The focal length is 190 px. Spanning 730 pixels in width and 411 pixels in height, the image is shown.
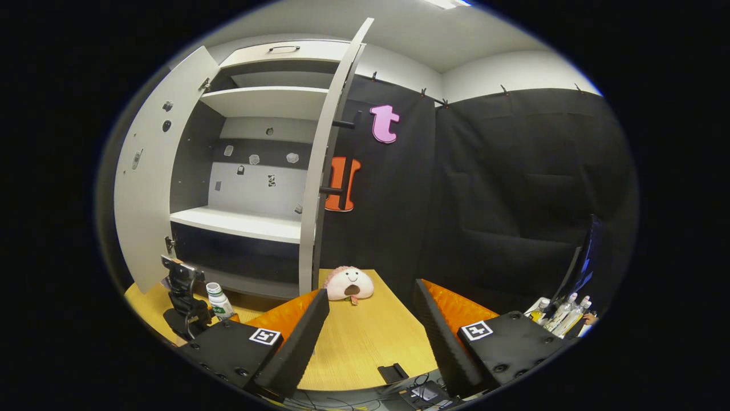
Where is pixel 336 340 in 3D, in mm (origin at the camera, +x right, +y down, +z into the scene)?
(-95, 481, 441)

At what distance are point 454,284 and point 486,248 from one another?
32.5 cm

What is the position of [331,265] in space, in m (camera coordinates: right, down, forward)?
(-0.205, 0.375, 1.029)

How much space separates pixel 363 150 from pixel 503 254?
3.407 ft

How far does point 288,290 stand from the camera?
495mm

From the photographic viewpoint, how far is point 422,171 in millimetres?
1148

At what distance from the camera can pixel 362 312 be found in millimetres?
635

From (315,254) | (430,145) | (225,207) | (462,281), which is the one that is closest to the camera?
(315,254)

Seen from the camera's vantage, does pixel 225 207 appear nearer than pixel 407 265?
Yes

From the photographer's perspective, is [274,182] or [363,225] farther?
[363,225]

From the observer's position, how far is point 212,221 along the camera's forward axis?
41.0cm

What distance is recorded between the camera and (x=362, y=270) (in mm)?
1073

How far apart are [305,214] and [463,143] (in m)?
1.184

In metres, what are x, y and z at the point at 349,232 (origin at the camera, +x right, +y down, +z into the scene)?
(-0.093, 0.150, 1.044)

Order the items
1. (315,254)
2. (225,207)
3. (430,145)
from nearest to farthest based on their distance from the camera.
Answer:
(315,254) → (225,207) → (430,145)

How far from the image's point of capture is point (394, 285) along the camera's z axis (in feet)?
3.853

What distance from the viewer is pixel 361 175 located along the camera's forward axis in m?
1.037

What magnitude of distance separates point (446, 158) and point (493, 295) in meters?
1.025

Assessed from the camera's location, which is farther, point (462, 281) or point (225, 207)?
point (462, 281)

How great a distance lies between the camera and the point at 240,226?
442 millimetres

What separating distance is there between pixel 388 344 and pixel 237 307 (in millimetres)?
559

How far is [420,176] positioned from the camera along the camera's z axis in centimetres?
114.6

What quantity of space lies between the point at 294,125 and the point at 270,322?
0.850m
